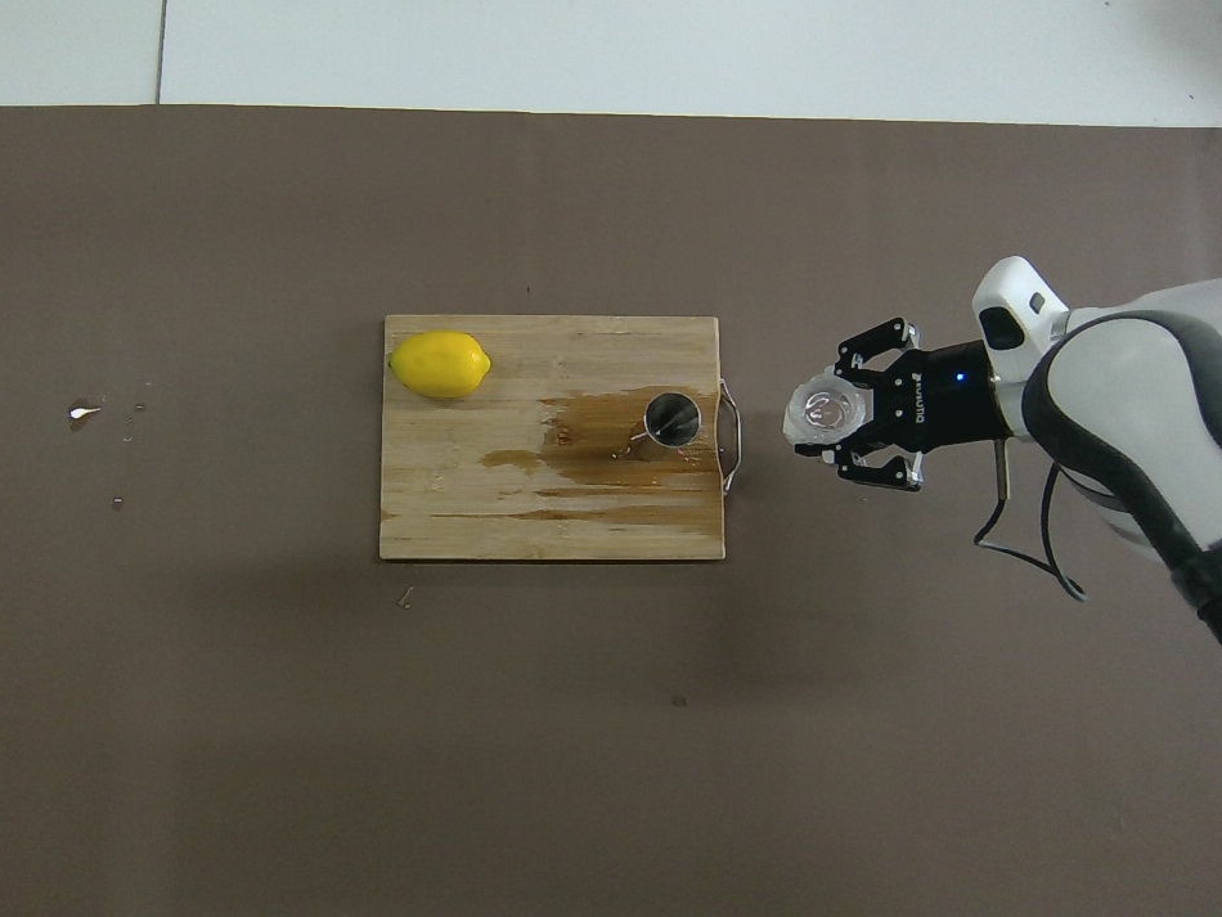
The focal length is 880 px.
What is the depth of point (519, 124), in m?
0.931
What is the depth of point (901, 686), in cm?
85.4
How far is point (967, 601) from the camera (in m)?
0.862
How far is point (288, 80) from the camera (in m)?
0.934
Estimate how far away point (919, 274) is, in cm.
90.8
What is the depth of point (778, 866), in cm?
82.9
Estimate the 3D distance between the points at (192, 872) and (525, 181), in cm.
75.2
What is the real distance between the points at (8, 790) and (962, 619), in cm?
92.2
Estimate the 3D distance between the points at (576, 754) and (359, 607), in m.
0.253
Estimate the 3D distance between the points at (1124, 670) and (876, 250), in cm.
48.0
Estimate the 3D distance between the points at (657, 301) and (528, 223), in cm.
15.9
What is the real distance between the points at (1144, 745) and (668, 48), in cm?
84.8
